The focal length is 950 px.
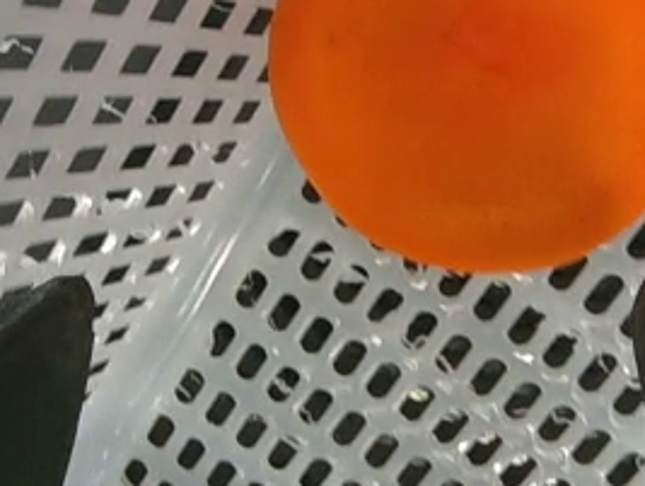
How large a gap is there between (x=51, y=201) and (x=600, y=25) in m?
0.099

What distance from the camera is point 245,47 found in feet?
0.604

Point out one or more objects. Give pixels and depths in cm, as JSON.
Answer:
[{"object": "orange", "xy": [486, 49], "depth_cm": 14.2}]

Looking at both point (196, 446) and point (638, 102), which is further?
point (196, 446)

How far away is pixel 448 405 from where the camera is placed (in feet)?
0.731

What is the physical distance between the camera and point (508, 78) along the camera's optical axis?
143 mm

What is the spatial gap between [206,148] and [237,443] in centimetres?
8.1

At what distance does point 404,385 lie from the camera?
0.224 meters

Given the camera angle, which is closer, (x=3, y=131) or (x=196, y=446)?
(x=3, y=131)

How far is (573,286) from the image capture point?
21.0 centimetres

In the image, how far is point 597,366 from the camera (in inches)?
8.42

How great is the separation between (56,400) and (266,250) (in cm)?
9.2

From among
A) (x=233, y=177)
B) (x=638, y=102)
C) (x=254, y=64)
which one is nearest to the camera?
(x=638, y=102)

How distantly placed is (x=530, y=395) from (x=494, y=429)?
0.038 ft

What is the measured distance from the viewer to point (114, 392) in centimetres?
23.8

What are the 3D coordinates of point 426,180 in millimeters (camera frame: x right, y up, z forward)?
(17, 10, 152)

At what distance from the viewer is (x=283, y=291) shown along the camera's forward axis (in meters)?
0.225

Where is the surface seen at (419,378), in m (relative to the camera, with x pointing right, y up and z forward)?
(0.023, -0.031, 0.223)
